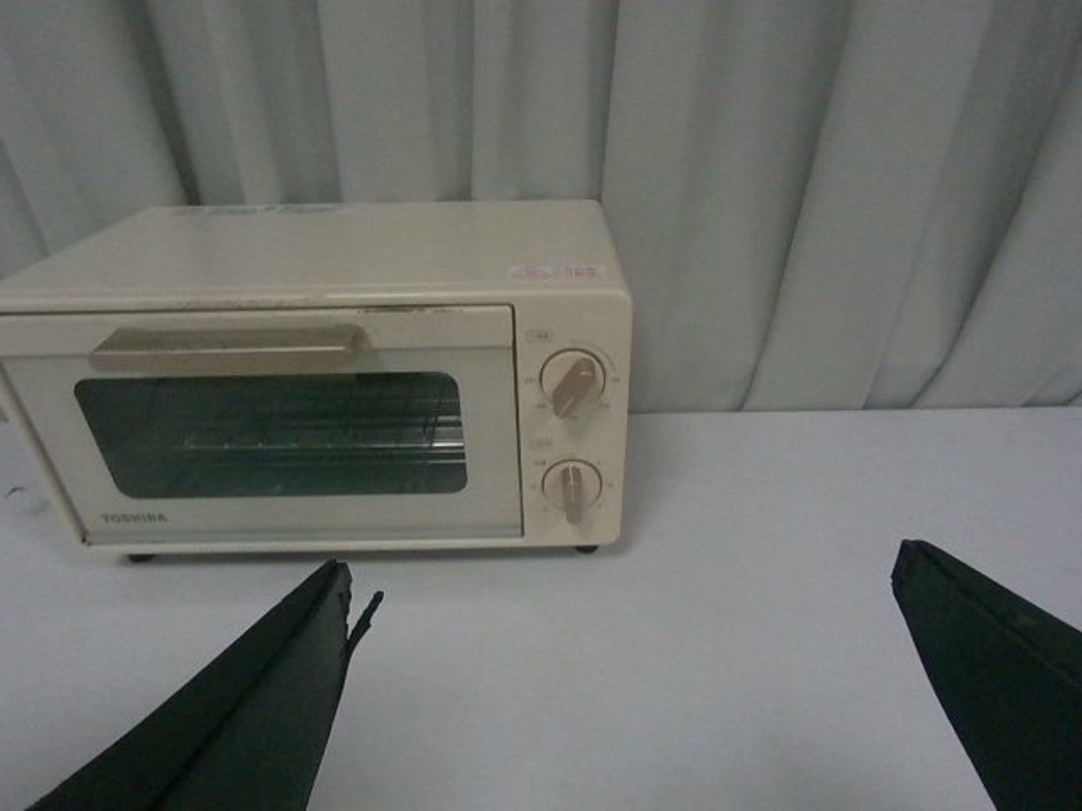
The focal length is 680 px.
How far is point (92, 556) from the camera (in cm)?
45.6
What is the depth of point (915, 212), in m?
0.468
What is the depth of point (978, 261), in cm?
51.1
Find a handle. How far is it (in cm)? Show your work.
Position in the image: (325, 347)
Endpoints: (91, 352), (357, 348)
Apparent size = sqrt((357 - 91)^2 + (352 - 348)^2) = 266 px
Real size ≈ 13.3 cm
Distance from the camera = focal length * real size / apparent size = 680 * 13.3 / 266 = 34.0 cm
